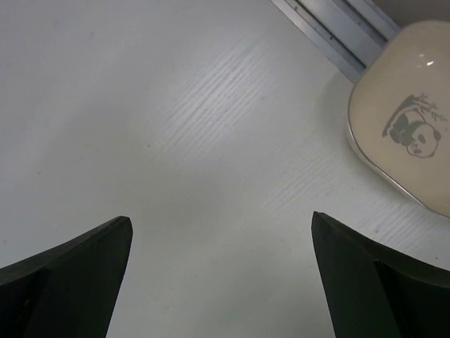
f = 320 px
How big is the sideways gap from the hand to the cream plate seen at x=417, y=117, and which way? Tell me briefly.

16.8 cm right or so.

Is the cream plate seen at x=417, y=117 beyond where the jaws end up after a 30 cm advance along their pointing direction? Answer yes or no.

no

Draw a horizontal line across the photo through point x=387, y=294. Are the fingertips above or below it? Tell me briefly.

The fingertips appear above point x=387, y=294 in the photo.

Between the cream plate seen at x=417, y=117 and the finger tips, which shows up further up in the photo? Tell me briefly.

In the photo, the cream plate seen at x=417, y=117 appears further up.

